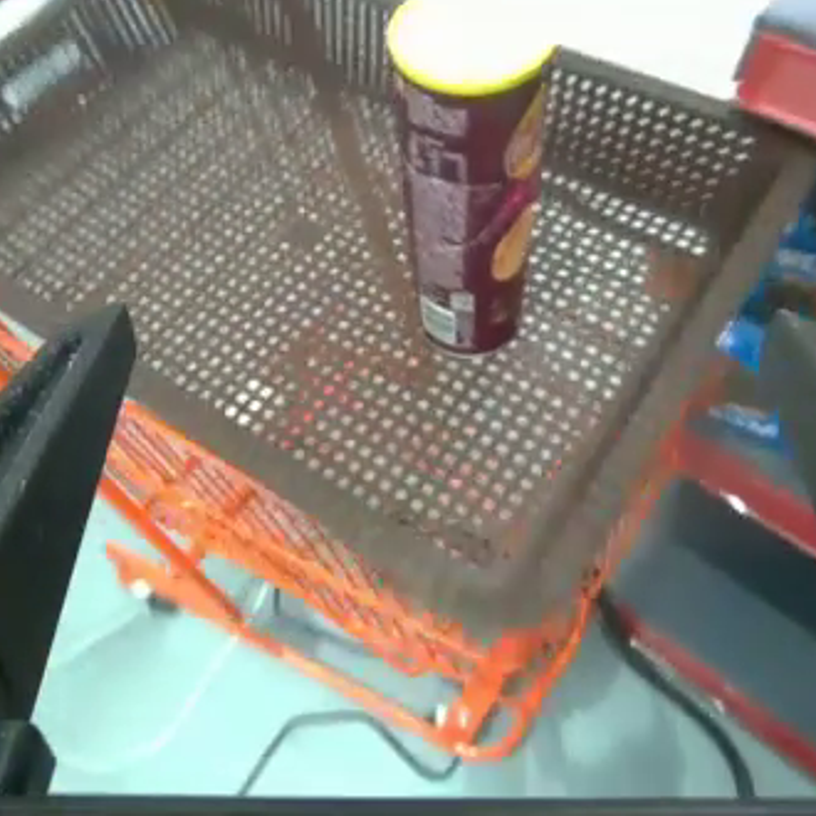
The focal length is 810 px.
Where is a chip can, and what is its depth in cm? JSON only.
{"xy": [473, 174], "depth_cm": 36.0}
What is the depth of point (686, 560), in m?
1.136
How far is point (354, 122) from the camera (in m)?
0.598
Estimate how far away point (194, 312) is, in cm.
53.4
